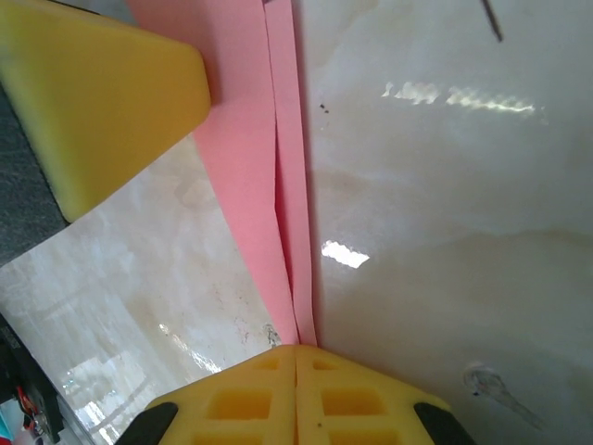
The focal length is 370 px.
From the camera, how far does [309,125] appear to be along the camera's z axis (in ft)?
0.238

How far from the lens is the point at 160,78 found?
0.220ft

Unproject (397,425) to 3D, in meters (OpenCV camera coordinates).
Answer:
(0.016, 0.032, 0.057)

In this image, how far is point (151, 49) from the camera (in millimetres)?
64

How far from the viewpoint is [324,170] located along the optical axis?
0.241 feet

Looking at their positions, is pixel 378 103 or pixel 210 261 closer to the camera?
pixel 378 103

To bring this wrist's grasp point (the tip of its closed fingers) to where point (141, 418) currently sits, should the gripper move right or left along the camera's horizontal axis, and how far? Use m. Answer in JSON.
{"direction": "left", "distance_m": 0.026}

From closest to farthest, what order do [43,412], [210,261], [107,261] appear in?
[210,261] < [107,261] < [43,412]

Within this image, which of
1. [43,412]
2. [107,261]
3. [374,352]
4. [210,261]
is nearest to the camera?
[374,352]

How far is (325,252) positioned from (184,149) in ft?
0.166

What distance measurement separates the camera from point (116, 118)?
58 millimetres

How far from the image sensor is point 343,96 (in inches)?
2.62

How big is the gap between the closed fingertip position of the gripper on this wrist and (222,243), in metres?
0.038

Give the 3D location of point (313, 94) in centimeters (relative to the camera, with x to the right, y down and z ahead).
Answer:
(0.3, -2.6, 7.0)

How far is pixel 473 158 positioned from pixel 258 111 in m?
0.045

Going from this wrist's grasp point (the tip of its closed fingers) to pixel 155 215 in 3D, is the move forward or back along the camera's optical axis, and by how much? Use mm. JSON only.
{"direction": "forward", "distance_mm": 27}

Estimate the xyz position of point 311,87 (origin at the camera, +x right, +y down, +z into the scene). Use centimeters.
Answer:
(0.3, -2.7, 7.0)

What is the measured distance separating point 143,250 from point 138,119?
81mm

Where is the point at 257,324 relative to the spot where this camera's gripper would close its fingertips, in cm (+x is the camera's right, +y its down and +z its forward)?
(-1.2, -0.8, 0.8)

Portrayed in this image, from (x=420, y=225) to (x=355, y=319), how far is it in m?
0.027

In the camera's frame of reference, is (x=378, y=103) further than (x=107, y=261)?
No

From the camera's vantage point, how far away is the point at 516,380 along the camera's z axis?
60 millimetres

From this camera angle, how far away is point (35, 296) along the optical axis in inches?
10.39

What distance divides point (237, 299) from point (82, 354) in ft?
0.588

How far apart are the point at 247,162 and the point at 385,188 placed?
0.113 ft

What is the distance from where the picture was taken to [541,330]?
56mm
